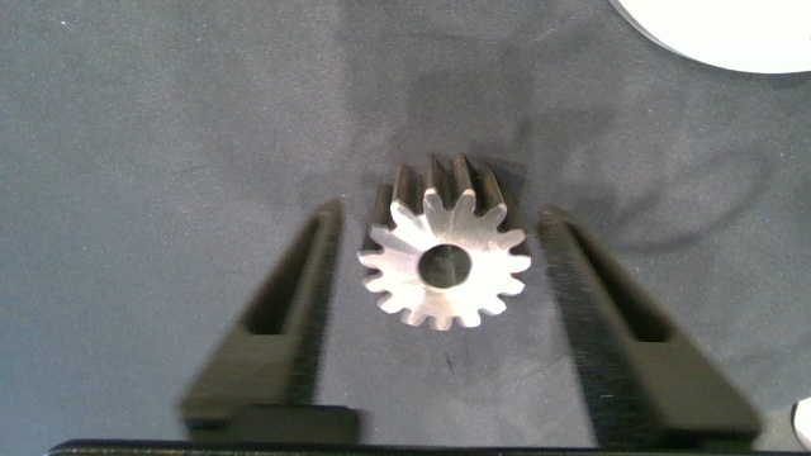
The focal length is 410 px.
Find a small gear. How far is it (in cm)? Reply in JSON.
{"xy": [446, 264], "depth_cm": 12.5}
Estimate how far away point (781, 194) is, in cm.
14.2
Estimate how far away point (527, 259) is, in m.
0.122
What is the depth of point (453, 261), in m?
0.124
